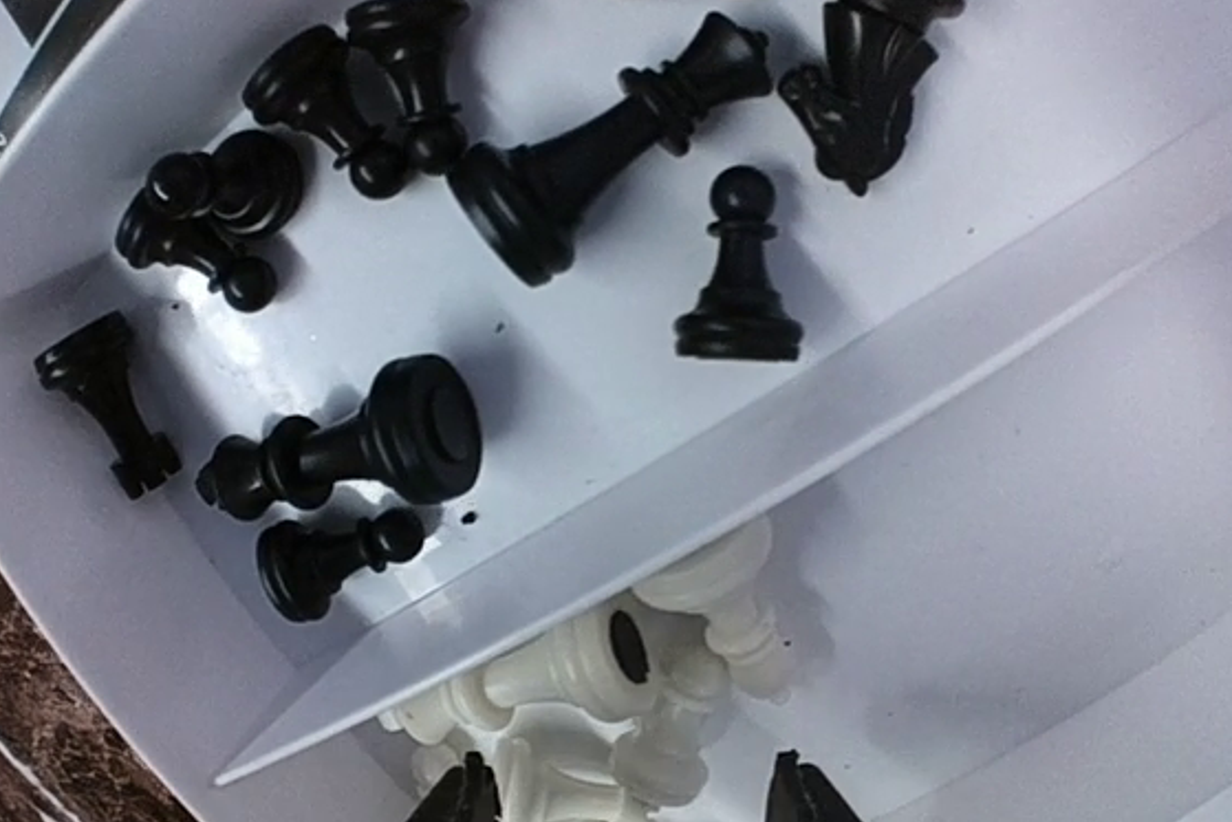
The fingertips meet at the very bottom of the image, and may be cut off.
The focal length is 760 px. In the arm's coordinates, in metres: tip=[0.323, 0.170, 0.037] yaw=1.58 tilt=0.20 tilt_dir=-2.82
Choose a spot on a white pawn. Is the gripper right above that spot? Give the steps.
White pawn: at (657, 763)
Going straight down, the gripper lands at: (636, 757)
Gap right in the picture ~ 0.003 m
Gap up in the picture ~ -0.002 m
Picture right, in the arm's axes = (cos(yaw), sin(yaw)) = (cos(1.58), sin(1.58)) = (-0.009, 1.000)
Picture up, in the arm's axes = (-sin(yaw), cos(yaw)) = (-1.000, -0.009)
Move = gap right * picture right + gap up * picture up = 0.003 * (-0.009, 1.000) + (-0.002) * (-1.000, -0.009) = (0.002, 0.003) m
New position = tip + move = (0.323, 0.170) + (0.002, 0.003) = (0.325, 0.173) m
Length of the move = sqrt(0.002**2 + 0.003**2) = 0.004 m
Lined up (within 0.02 m)? 0.004 < 0.02, so yes
